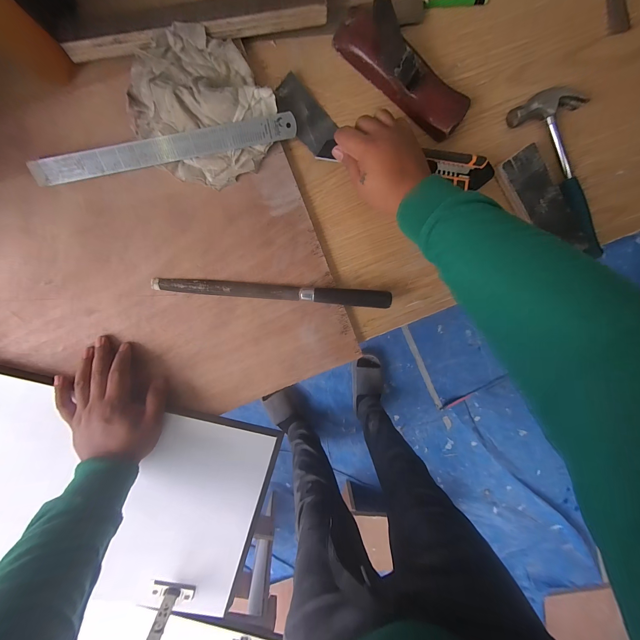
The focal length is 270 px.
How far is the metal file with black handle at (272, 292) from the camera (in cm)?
37.8
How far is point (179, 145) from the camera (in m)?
0.339
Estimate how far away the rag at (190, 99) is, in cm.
33.6
